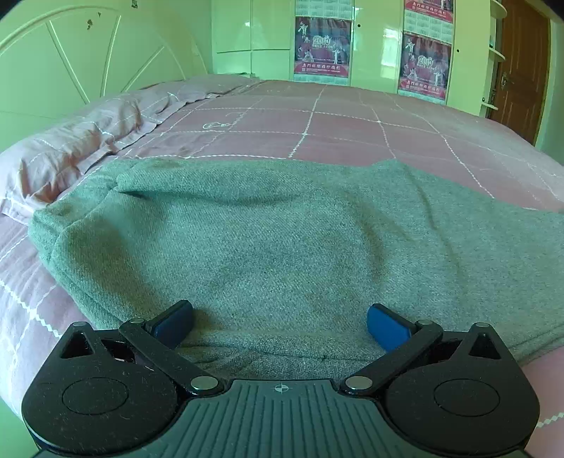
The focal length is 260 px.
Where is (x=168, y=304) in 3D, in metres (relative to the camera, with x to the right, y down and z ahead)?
(-0.064, 0.033, 0.138)

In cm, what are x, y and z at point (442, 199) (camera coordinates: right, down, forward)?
(16.8, -4.7, 23.7)

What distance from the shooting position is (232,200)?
0.668ft

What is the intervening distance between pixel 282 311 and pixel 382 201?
147 millimetres

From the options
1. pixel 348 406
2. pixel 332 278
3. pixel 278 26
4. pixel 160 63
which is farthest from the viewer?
pixel 278 26

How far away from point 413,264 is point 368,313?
6.2cm

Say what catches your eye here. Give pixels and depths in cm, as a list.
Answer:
- flat pants (282, 240): 18.2 cm

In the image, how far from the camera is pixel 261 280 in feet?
0.509

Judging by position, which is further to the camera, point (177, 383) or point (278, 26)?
point (278, 26)

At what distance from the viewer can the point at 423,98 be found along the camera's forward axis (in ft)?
4.982

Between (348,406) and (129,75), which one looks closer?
(348,406)

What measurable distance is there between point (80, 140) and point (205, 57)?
5.099ft

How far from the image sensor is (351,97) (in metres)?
0.834

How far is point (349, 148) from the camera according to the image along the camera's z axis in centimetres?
38.4

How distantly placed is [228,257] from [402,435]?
14.4cm

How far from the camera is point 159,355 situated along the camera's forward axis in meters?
0.072

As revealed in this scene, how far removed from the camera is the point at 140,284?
143mm

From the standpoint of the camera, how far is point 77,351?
0.223ft
